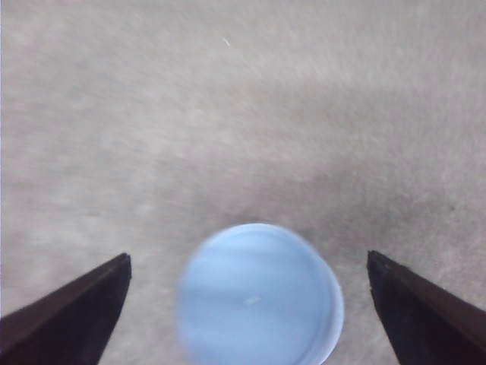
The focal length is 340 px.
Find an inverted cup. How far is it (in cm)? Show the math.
Position in the image: (260, 293)
Edge pixels: (176, 293), (342, 293)
Size in pixels = 342 - 176 = 166 px
Real size ≈ 6.0 cm
Depth = focal length * real size / size in pixels = 340 * 6.0 / 166 = 12.3 cm
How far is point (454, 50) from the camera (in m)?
0.268
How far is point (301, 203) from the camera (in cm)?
24.2
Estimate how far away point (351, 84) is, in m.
0.270
